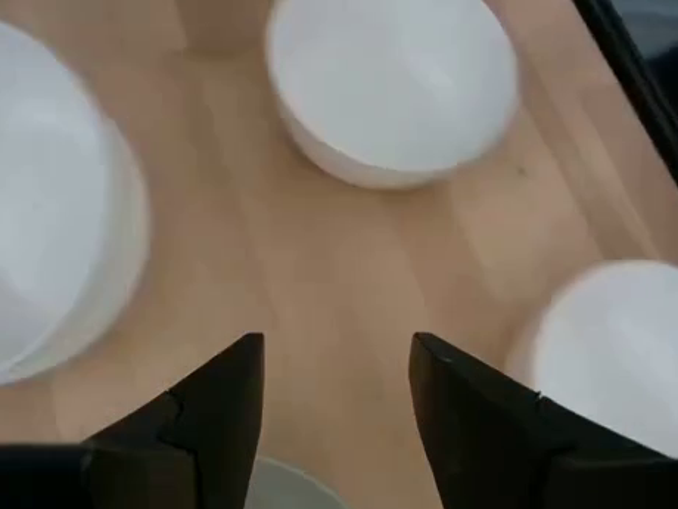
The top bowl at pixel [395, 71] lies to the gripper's right.
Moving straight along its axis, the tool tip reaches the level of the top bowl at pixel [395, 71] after 28.7 cm.
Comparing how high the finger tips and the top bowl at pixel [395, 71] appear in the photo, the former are lower.
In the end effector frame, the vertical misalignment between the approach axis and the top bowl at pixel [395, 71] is 7.4 cm up.
